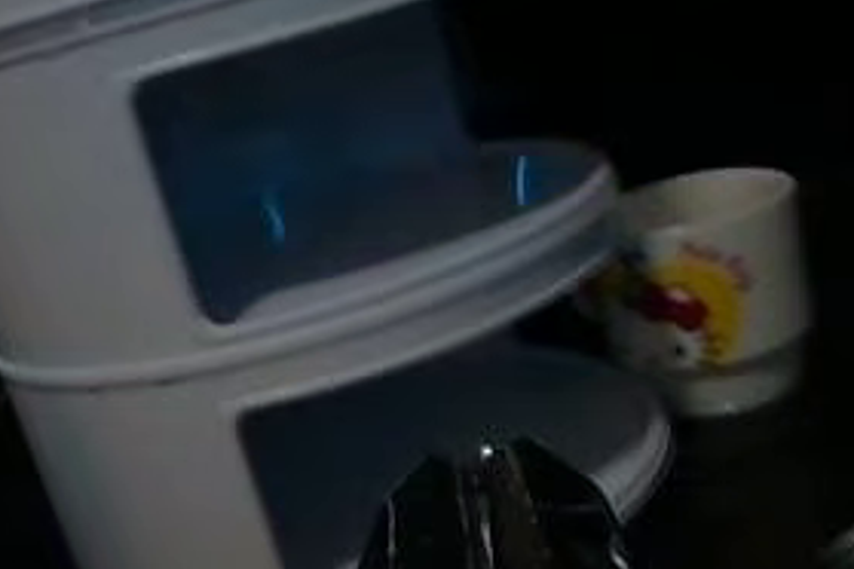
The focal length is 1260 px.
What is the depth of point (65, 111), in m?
0.351
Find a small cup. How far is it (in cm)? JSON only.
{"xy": [705, 304], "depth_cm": 47.6}
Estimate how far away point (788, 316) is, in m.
0.486
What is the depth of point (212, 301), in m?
0.382
